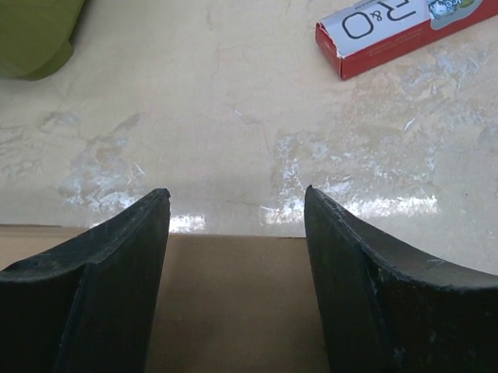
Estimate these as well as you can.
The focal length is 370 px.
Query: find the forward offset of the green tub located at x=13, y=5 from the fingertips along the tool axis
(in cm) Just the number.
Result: 23.8
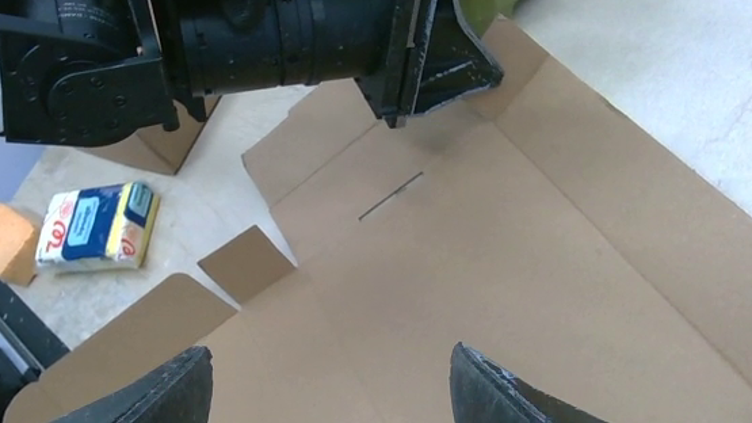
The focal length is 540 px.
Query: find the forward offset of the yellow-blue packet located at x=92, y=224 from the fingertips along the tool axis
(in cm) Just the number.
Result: 29.3
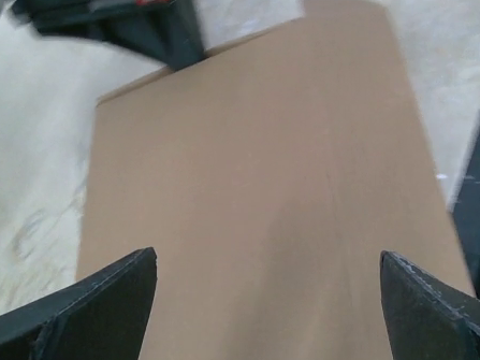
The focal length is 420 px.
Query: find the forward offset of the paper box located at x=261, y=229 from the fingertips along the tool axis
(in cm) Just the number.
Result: 7.2
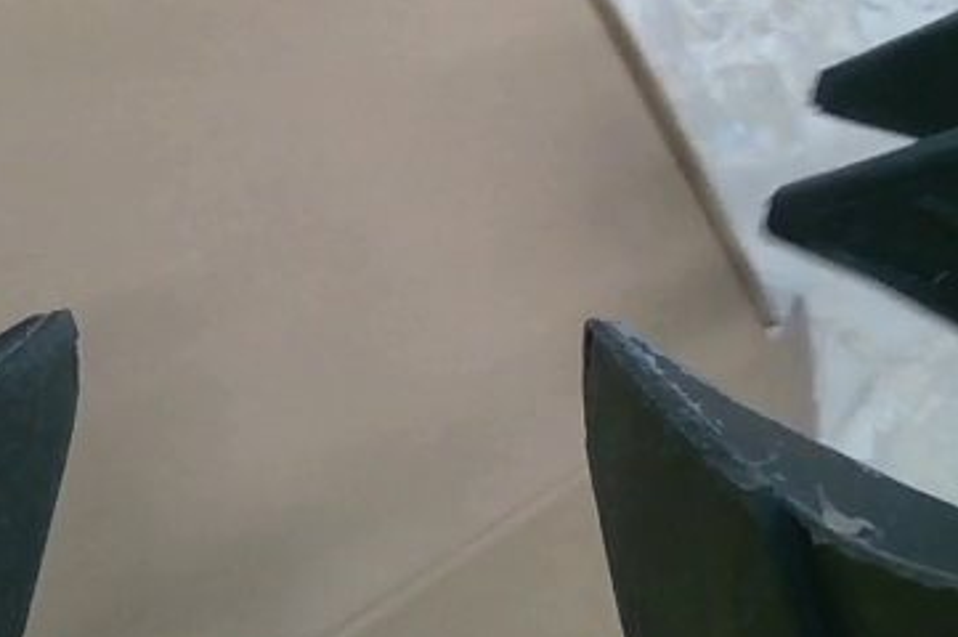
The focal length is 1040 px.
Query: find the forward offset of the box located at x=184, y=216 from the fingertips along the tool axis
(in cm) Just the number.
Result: 7.8
